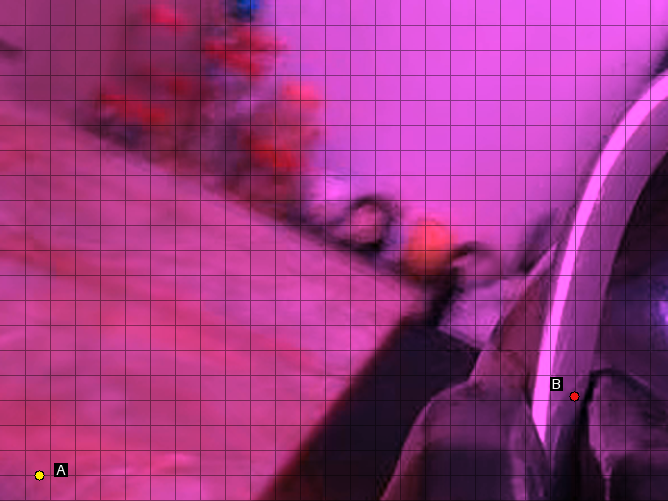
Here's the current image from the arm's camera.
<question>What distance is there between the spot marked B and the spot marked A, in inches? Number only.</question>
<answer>15.1</answer>
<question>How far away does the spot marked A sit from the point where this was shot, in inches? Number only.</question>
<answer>16.8</answer>
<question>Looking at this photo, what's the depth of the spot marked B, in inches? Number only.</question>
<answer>3.4</answer>
